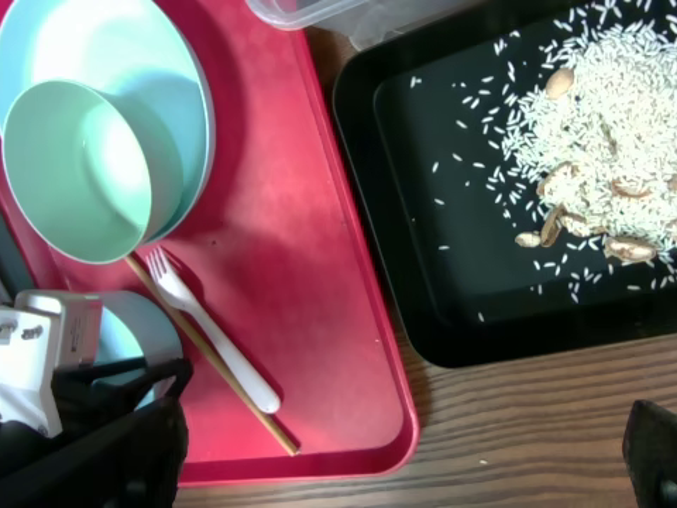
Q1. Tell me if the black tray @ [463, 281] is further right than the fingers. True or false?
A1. true

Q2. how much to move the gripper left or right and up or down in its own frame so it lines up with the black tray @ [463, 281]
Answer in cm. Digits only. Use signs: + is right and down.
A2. 3.7, 7.0

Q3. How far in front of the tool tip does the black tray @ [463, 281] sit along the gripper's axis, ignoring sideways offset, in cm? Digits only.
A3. 19.2

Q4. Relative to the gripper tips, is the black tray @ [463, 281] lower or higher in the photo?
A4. higher

